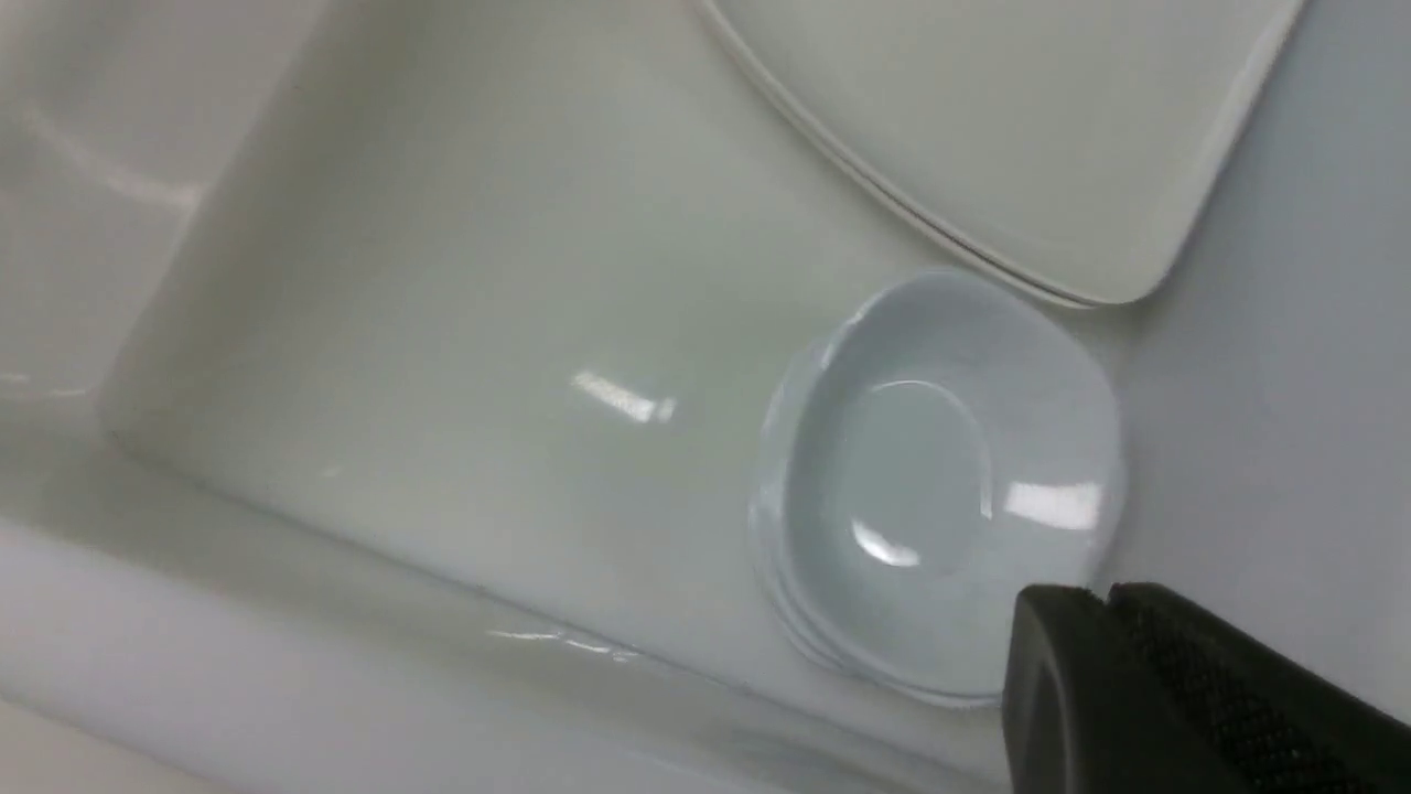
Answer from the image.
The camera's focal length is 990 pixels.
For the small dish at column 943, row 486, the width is 0.128 m.
